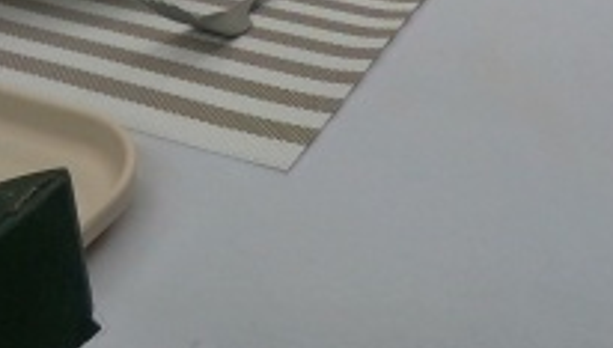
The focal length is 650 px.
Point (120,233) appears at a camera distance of 19.2cm.
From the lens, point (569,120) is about 24.1cm away.
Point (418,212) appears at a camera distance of 19.9cm.
